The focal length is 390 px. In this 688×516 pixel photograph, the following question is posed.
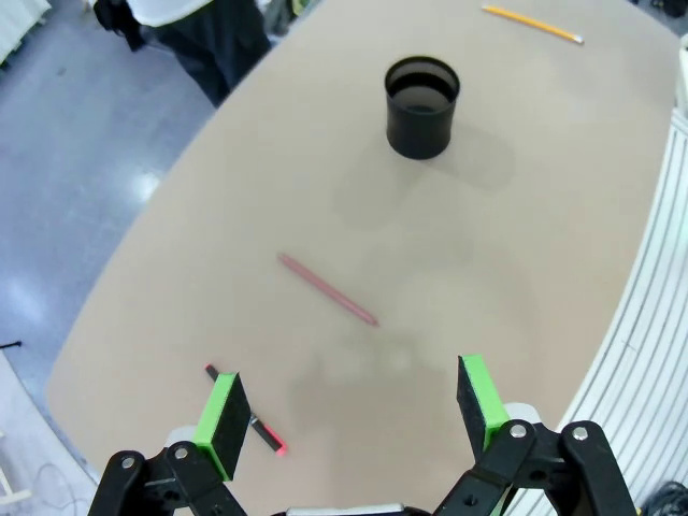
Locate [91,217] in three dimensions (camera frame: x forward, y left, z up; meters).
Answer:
(1.648, 1.273, 0.250)

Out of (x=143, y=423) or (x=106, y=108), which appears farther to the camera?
(x=106, y=108)

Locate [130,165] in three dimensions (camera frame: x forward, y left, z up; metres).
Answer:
(1.674, 1.066, 0.507)

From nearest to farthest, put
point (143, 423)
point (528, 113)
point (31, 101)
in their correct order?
point (143, 423)
point (528, 113)
point (31, 101)

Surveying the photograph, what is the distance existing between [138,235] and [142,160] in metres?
1.44

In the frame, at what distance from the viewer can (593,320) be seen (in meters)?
0.40

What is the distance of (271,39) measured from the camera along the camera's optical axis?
1.51m

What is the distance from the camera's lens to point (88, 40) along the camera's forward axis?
2016mm

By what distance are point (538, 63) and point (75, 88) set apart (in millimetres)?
2640

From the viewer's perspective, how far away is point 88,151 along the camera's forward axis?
68.92 inches

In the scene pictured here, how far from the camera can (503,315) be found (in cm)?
41.6

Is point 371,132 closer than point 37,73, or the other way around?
point 371,132

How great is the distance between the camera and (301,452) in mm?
409

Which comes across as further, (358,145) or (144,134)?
(144,134)

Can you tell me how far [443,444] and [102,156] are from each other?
2.08 metres

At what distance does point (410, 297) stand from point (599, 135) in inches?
14.17

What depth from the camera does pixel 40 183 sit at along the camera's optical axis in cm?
177.4

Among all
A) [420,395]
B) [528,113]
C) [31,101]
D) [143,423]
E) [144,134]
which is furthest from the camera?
[31,101]

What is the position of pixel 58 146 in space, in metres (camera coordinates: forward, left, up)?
(1.810, 1.735, 0.728)

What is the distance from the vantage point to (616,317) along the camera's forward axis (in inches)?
20.31

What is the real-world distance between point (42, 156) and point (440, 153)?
2484 mm

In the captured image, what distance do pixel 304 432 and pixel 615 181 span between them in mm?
511

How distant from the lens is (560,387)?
1.273 ft
